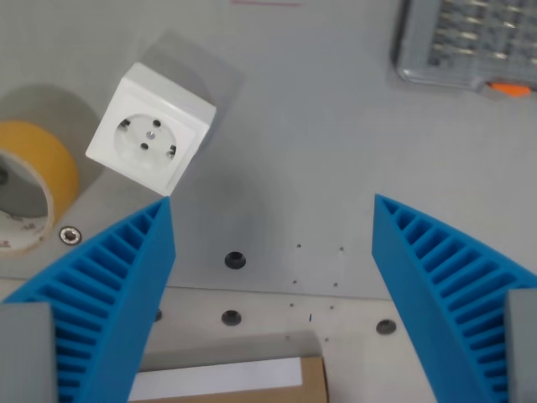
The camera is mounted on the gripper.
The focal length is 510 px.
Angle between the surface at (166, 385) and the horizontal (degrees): 87 deg
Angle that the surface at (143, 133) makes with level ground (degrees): 12 deg
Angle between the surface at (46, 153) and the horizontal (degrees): 90 deg
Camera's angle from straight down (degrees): 25 deg
